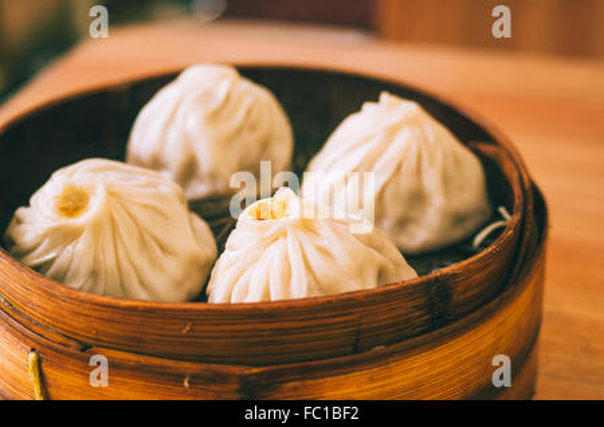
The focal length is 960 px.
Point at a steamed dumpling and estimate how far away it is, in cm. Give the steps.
Pixel: (113, 234)
Edges: (16, 212), (215, 255)
Span in pixels = √((215 - 16)² + (255 - 212)²) = 204 px
Actual span ≈ 5.8 cm
Distance = focal length · actual span / span in pixels = 960 · 5.8 / 204 = 27.3 cm
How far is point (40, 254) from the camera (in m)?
0.269
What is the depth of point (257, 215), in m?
0.260
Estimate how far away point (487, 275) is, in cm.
24.9
